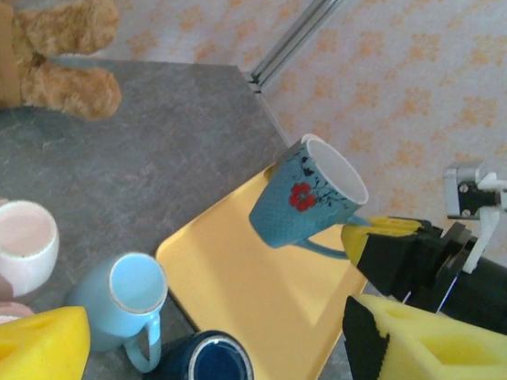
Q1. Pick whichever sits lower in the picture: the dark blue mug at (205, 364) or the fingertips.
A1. the dark blue mug at (205, 364)

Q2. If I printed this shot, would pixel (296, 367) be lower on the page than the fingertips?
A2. yes

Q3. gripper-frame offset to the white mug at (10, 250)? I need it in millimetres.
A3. left: 159mm, then down: 98mm, then forward: 154mm

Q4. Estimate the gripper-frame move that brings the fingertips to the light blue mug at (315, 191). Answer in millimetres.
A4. right: 89mm, then down: 76mm, then forward: 216mm

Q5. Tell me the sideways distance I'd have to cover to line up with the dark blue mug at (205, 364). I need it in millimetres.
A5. left: 8mm

